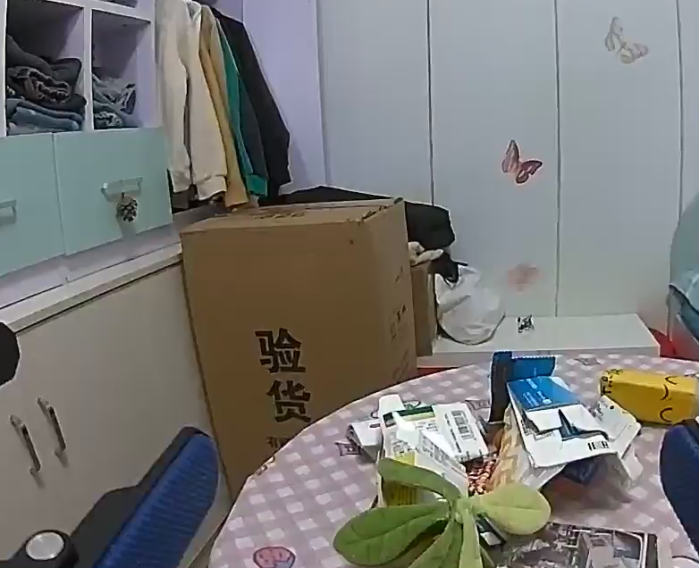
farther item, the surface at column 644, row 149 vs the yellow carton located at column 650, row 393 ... The surface at column 644, row 149
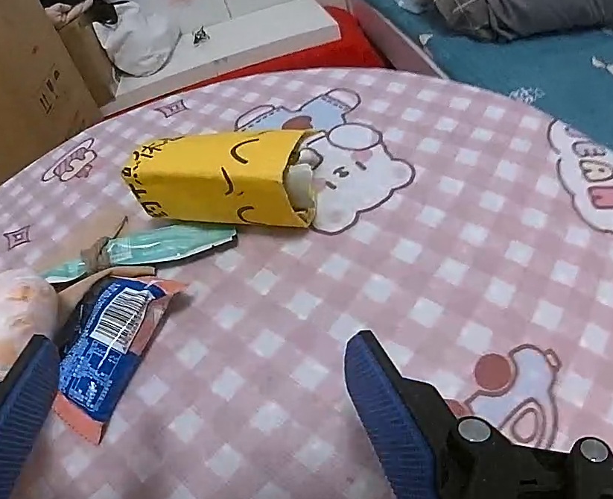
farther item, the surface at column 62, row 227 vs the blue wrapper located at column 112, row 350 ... The surface at column 62, row 227
